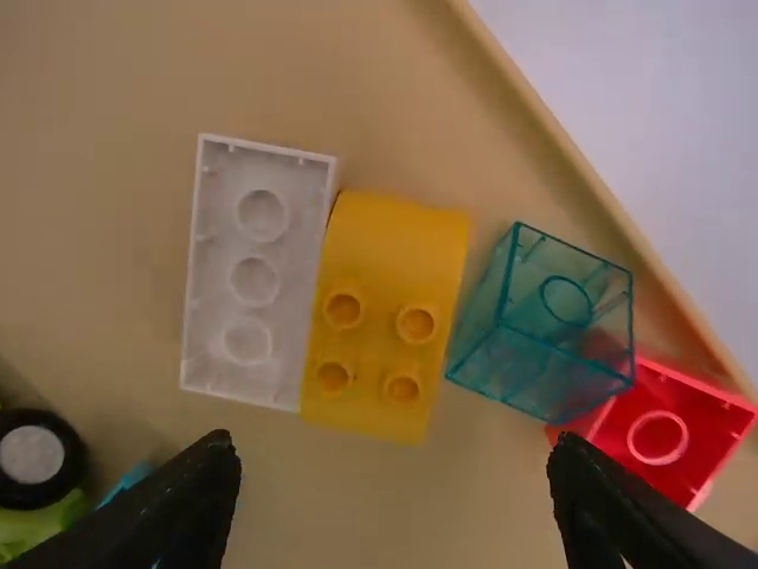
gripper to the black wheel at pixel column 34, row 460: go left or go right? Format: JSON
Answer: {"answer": "left"}
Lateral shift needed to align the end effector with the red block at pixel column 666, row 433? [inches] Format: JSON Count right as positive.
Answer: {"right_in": 2.5}
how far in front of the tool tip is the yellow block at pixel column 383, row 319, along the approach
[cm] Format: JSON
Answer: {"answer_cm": 1.9}
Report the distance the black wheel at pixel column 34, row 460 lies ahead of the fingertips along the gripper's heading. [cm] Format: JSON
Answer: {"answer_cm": 2.3}
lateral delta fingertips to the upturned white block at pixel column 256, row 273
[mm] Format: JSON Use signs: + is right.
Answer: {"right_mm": -32}
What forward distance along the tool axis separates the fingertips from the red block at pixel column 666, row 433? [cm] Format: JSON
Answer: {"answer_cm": 1.0}
